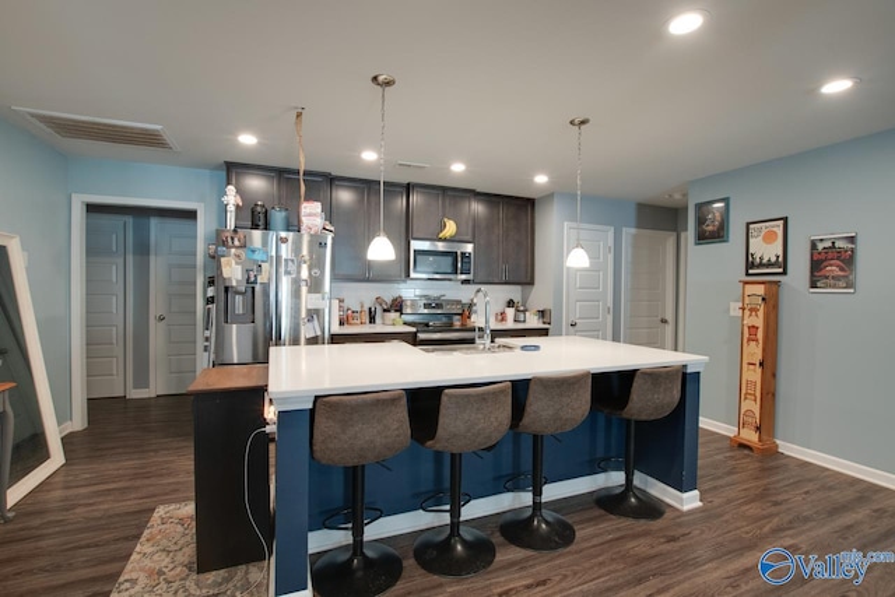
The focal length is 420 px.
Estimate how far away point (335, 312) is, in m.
4.15
